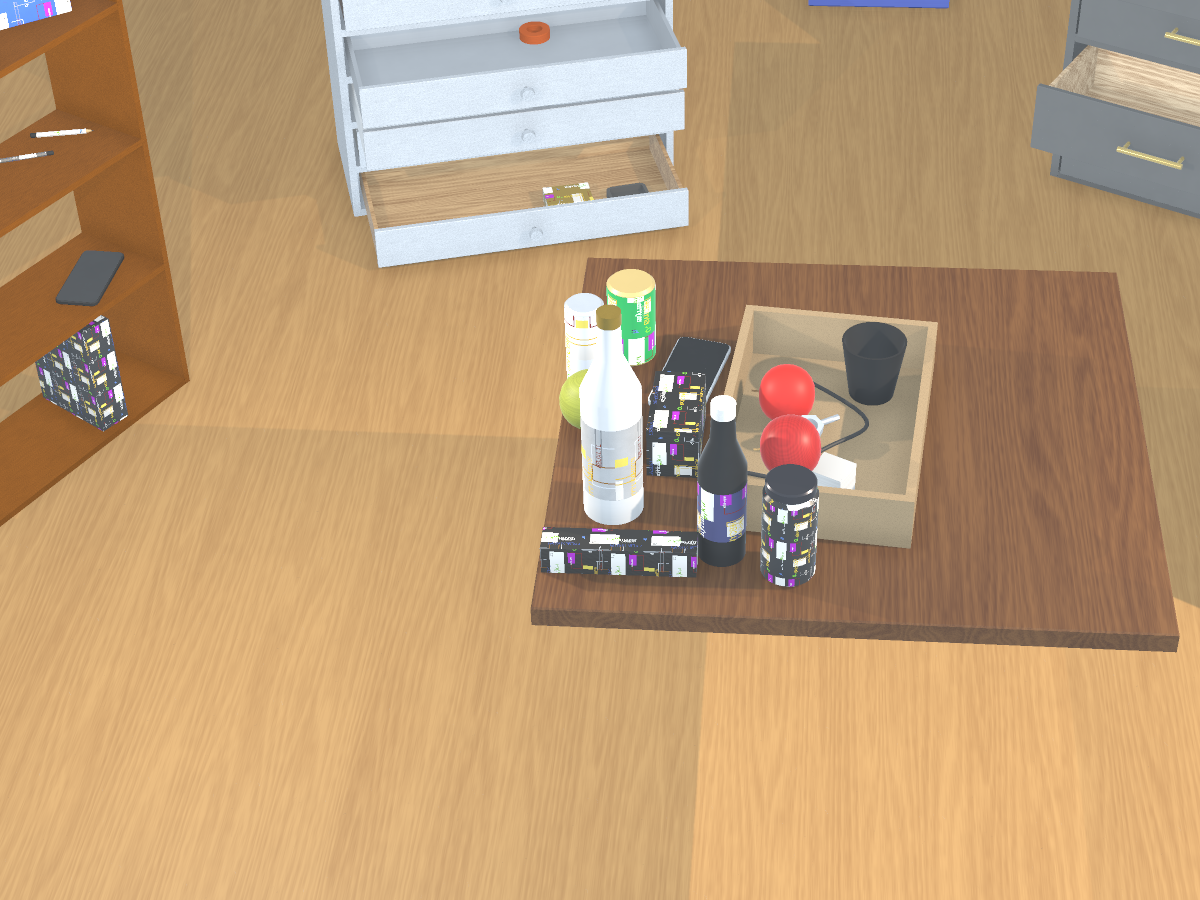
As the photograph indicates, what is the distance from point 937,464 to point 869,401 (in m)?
0.145

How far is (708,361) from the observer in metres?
2.982

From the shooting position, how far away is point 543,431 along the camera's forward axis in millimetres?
3880

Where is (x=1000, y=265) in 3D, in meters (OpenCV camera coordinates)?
(0.783, -0.361, 4.253)

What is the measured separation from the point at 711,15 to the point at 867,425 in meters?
2.434

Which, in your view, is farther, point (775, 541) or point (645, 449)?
point (645, 449)

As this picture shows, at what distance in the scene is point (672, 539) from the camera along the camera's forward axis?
2.646m

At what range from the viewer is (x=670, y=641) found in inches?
135.95

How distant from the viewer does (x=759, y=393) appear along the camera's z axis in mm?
2851

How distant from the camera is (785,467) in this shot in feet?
8.473

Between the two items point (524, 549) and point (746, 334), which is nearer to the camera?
point (746, 334)

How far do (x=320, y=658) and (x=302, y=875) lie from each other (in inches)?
17.38

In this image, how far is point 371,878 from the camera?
309.1 centimetres

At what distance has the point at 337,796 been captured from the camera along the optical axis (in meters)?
3.214

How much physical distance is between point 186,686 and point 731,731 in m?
0.854

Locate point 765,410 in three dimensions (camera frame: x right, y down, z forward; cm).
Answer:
(21.7, -5.2, 284.5)

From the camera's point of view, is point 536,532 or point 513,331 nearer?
point 536,532
